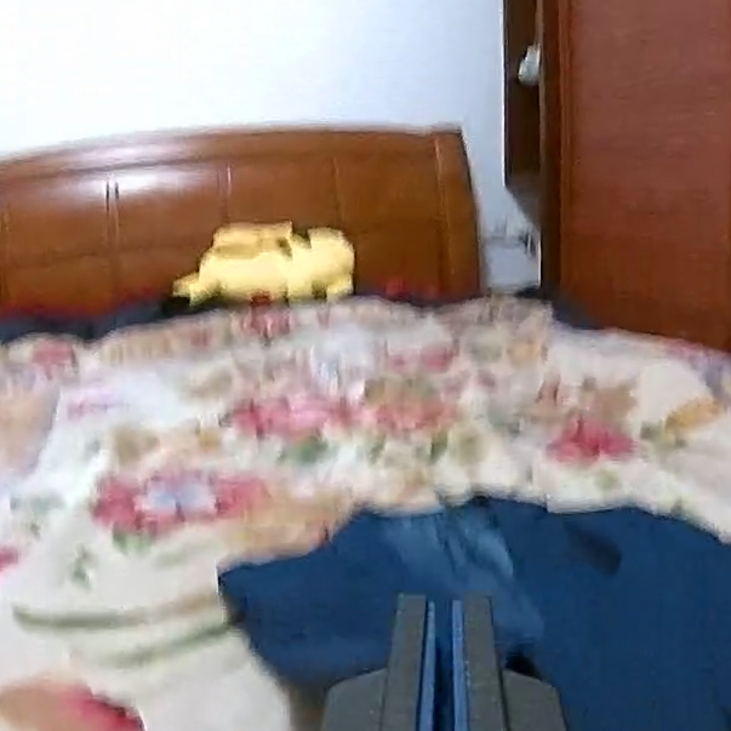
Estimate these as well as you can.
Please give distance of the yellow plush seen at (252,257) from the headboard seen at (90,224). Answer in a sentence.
Measured in 3D, the distance from the yellow plush seen at (252,257) to the headboard seen at (90,224) is 0.5 meters.
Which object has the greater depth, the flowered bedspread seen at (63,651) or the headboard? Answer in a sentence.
In this photo, of the flowered bedspread and the headboard, the more distant one is the headboard.
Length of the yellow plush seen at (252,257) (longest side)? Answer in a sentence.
The longest side of the yellow plush seen at (252,257) is approximately 0.4 meters.
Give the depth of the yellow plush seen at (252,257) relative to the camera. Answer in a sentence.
Along the camera's viewing axis, the yellow plush seen at (252,257) is 1.8 meters out.
